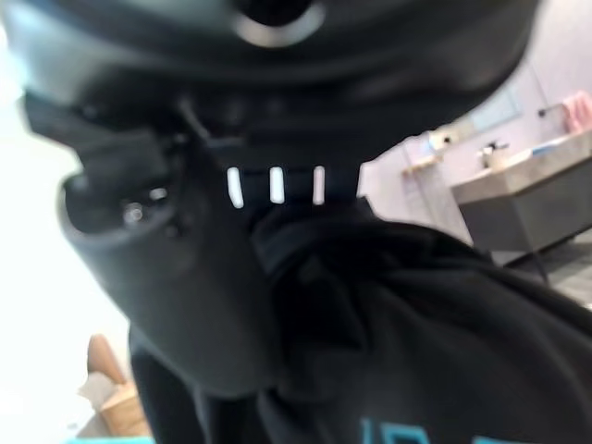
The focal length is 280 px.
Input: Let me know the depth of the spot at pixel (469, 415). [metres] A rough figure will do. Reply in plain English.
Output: Measured from the camera, the spot at pixel (469, 415) is 0.07m away.
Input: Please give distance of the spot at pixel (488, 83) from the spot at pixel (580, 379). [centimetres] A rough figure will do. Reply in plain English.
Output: Measured in 3D, the distance from the spot at pixel (488, 83) to the spot at pixel (580, 379) is 7cm.
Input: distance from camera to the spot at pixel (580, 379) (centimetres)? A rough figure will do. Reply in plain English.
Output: Measured from the camera, the spot at pixel (580, 379) is 6cm away.
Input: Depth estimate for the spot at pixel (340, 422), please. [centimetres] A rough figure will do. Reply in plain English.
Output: The estimated depth of the spot at pixel (340, 422) from the camera is 7cm.
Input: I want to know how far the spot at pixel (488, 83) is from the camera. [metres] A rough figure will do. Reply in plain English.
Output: From where the picture was taken, the spot at pixel (488, 83) is about 0.05m away.
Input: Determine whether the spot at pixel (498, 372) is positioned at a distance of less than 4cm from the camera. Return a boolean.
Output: false
